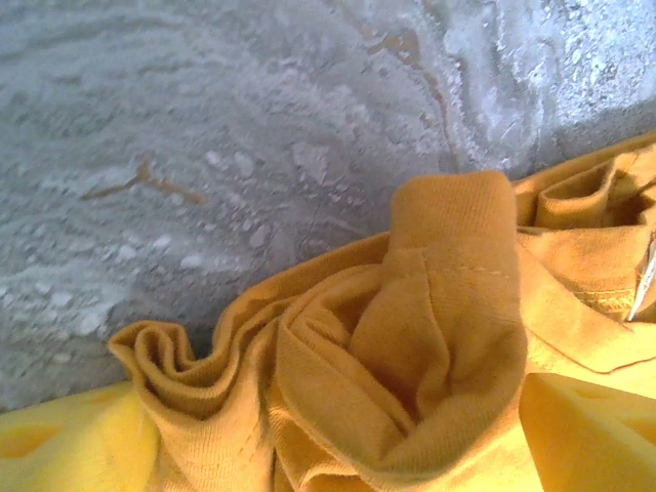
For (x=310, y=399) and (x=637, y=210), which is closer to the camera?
(x=310, y=399)

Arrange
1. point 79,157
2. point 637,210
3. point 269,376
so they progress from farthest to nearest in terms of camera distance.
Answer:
point 637,210
point 269,376
point 79,157

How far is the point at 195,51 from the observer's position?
0.072 meters

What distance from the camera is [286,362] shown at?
0.085 m

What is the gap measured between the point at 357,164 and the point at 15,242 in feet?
0.228

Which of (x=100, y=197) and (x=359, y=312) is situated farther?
(x=359, y=312)

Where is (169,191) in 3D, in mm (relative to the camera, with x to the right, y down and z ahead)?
(-32, -11, 78)

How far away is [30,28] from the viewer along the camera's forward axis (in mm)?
60

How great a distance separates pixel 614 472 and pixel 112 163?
99 millimetres

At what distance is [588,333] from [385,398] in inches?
3.16

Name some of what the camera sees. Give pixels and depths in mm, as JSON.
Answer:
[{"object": "t-shirt", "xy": [431, 338], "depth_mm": 83}]

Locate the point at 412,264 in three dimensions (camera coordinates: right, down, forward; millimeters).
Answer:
(17, 4, 86)

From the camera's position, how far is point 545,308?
117 millimetres

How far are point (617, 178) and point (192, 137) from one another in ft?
0.432

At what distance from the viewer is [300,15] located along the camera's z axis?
0.078 m

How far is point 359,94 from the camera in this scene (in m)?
0.090

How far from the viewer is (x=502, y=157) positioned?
0.121 m

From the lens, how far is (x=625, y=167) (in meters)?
0.130
